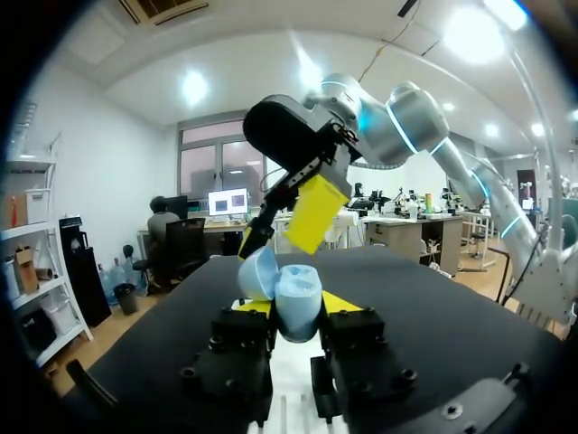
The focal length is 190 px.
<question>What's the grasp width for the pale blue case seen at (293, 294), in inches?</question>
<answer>1 in.</answer>
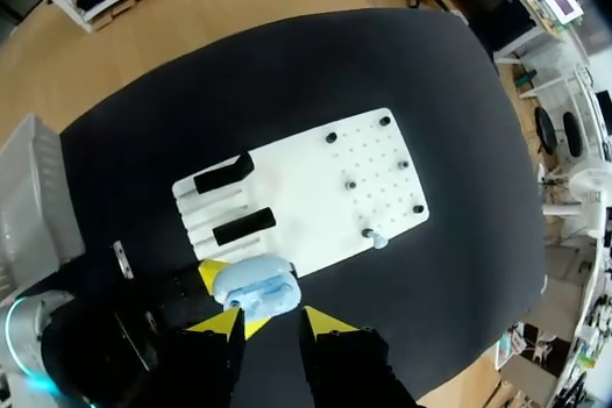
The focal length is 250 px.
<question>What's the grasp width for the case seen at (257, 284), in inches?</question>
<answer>2 in.</answer>
